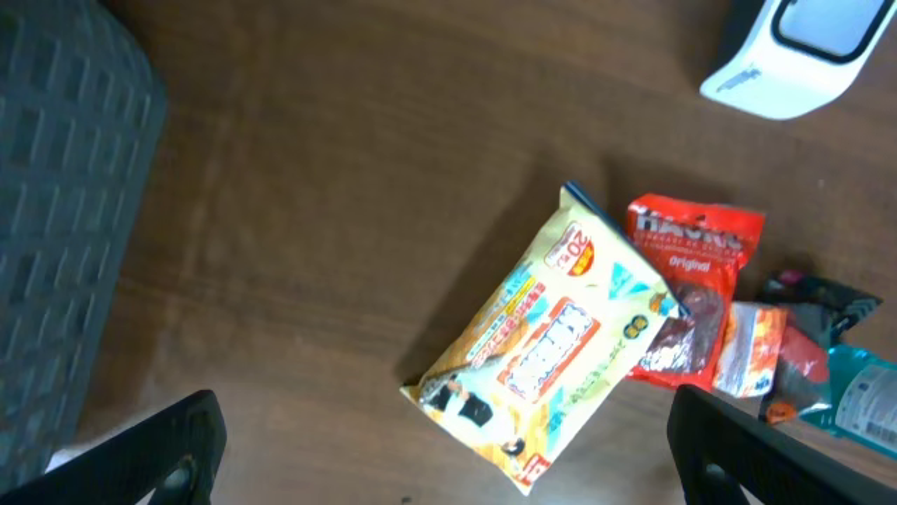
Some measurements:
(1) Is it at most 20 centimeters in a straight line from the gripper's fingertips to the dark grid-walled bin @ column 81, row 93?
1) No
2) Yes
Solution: 1)
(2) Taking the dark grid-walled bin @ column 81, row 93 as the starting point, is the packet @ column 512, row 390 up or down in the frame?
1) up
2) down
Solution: 2)
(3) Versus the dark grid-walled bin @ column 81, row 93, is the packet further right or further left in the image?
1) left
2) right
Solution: 2)
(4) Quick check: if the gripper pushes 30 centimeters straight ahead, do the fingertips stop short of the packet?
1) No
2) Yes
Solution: 1)
